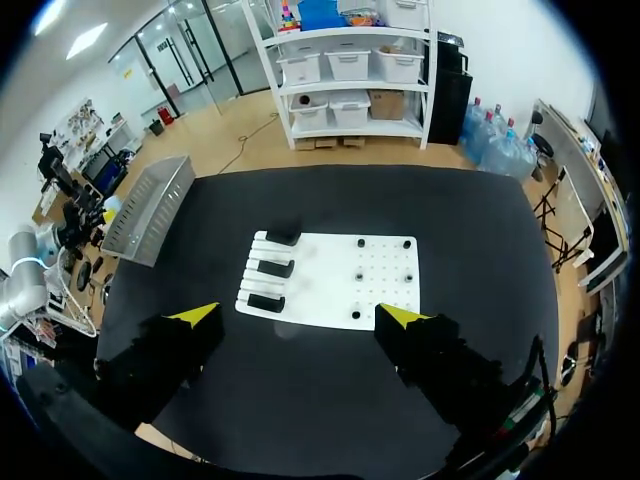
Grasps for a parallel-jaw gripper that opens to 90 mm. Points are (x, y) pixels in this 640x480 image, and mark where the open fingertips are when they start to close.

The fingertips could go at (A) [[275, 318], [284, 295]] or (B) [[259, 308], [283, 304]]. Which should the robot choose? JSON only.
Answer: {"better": "A", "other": "too_narrow"}

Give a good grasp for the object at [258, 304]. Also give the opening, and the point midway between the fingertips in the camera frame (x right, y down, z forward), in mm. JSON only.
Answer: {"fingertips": [[268, 318], [273, 293]], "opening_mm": 42, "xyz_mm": [-57, 117, 321]}

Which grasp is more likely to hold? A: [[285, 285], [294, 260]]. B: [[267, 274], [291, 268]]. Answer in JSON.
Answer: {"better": "A", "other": "too_narrow"}

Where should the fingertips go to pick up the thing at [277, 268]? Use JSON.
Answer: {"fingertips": [[276, 283], [281, 260]]}

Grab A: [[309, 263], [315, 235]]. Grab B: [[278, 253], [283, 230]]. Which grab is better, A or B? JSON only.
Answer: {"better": "B", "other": "misses"}

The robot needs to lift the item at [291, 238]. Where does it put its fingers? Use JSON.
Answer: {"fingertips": [[282, 259], [292, 227]]}

